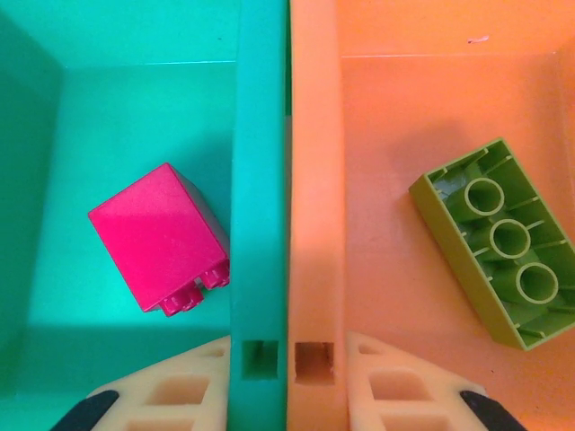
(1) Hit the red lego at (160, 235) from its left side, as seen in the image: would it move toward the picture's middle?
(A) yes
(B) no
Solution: (A) yes
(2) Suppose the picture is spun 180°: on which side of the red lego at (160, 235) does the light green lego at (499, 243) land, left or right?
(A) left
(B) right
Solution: (A) left
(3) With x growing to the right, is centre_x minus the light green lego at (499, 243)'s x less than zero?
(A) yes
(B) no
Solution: (A) yes
